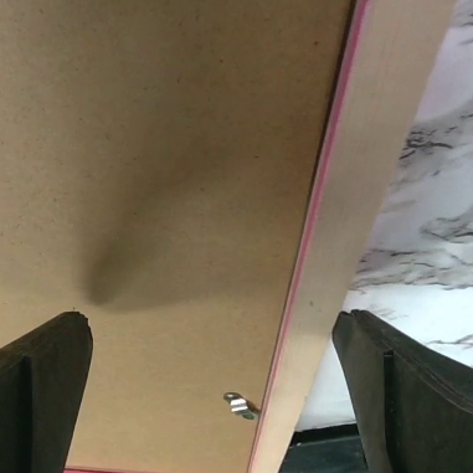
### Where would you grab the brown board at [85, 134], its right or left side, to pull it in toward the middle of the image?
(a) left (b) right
(b)

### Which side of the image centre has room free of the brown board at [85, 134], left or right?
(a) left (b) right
(b)

